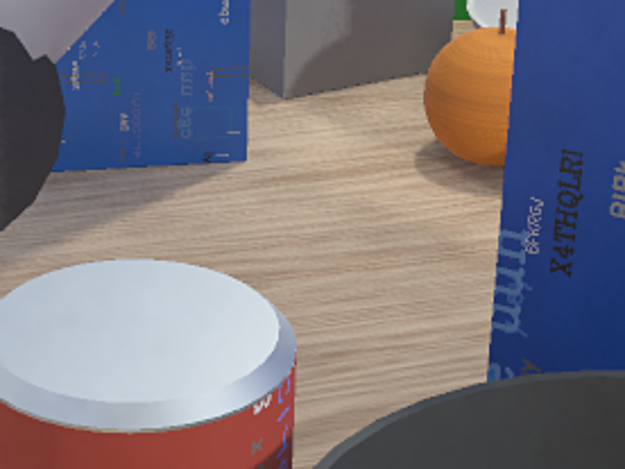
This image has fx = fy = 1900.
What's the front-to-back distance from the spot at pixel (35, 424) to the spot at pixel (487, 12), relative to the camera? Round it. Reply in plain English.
Close to 19 in.
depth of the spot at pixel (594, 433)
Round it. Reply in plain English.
It's roughly 18 in from the lens.
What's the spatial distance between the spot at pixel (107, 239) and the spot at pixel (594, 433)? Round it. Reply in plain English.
About 12 in apart.
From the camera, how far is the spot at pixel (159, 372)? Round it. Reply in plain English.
I'd say 16 in.
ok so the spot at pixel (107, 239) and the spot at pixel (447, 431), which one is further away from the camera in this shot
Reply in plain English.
The spot at pixel (107, 239) is the farther one.
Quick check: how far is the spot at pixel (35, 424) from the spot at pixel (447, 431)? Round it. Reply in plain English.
About 4 in apart.
